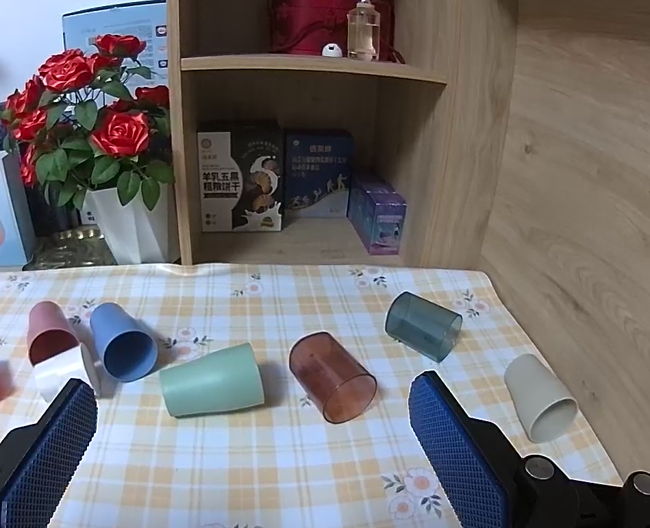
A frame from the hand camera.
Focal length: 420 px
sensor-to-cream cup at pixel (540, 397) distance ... 430 mm
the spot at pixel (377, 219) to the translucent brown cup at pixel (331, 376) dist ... 449 mm
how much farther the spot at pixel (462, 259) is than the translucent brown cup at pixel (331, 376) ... 348 mm
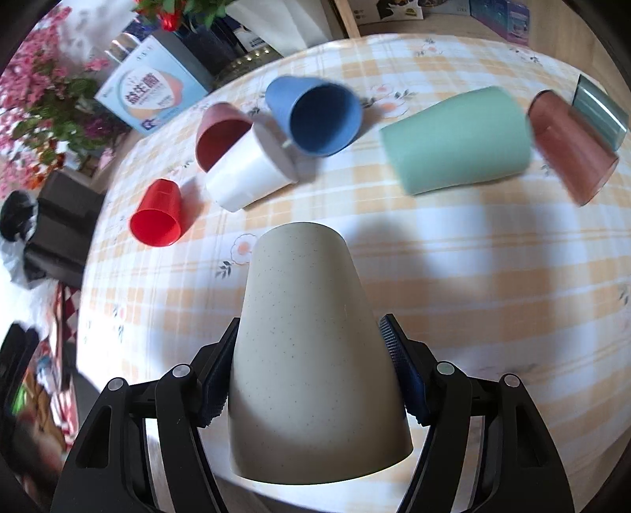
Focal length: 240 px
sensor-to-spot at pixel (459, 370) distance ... 68 mm
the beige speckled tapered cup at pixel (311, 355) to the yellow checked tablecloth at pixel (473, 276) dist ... 137 mm
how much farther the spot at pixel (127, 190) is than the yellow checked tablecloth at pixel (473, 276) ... 250 mm
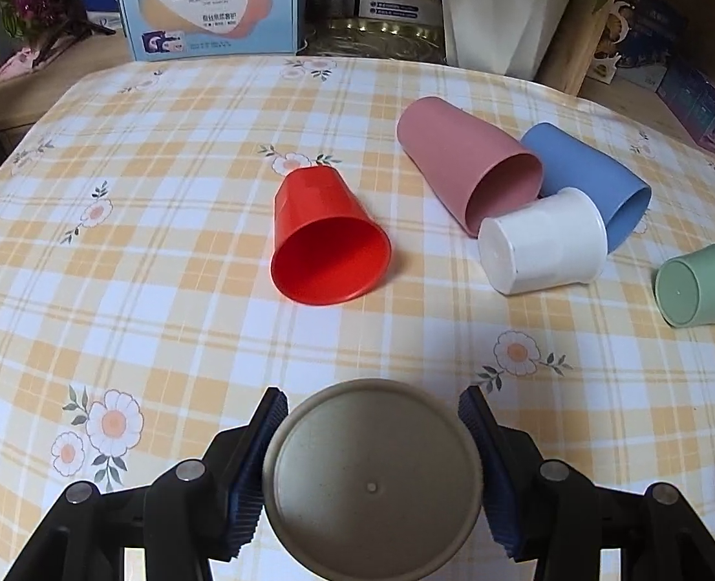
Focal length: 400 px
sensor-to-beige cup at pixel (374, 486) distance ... 81 mm
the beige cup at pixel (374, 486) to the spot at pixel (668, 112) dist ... 858 mm
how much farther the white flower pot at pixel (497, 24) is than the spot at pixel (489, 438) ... 268 mm
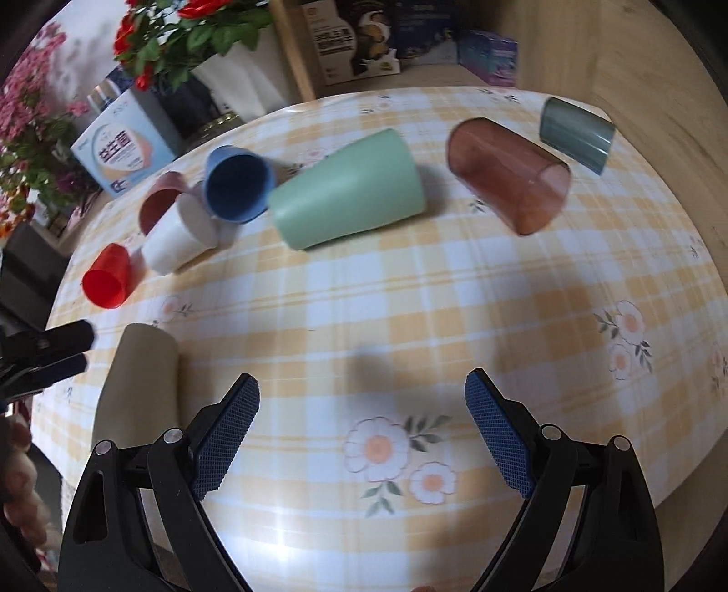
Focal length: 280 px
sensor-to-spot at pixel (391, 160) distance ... 167 mm
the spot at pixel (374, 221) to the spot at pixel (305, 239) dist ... 52 mm
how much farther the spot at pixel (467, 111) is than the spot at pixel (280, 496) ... 163 mm
